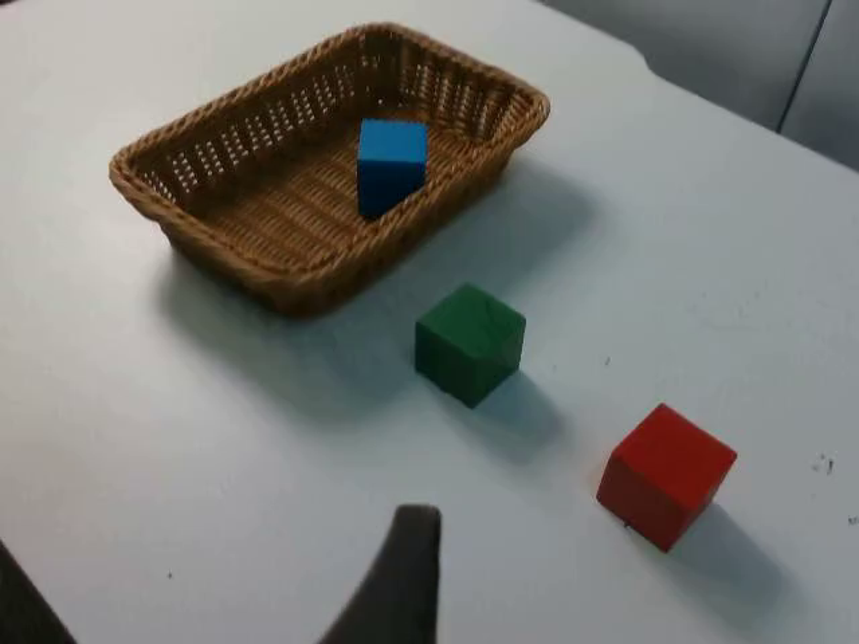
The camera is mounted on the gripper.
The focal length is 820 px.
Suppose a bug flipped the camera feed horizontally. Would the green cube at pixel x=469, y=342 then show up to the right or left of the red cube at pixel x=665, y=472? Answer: Right.
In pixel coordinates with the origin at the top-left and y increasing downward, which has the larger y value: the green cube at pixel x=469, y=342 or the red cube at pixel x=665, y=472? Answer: The red cube.
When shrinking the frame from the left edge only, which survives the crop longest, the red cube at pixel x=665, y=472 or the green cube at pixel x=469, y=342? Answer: The red cube.
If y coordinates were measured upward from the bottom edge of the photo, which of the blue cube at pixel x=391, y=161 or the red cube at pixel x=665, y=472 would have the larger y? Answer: The blue cube.
